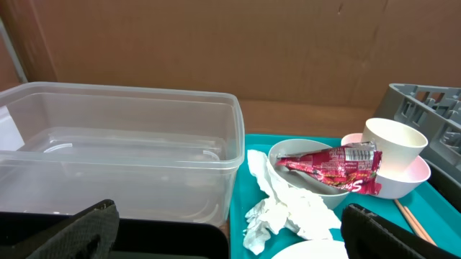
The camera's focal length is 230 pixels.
As seen in the frame, should the white tissue at pixel (293, 208) be carried up or down to reach the bowl at pixel (289, 147)? Return JSON. -> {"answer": "up"}
If the bowl at pixel (289, 147) were slid to the teal tray at pixel (437, 216), which way would it move in the image, down or up? Return JSON. -> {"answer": "down"}
Quick one: is the white tissue at pixel (293, 208) right or left of the gripper in the frame? Return JSON. -> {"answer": "right"}
Should the gripper move to the right or to the left in order to line up with the bowl at pixel (289, 147)? Return JSON. -> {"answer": "right"}
which direction does the white tissue at pixel (293, 208) need to be dragged to reach the teal tray at pixel (437, 216), right or left? Return JSON. -> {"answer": "right"}
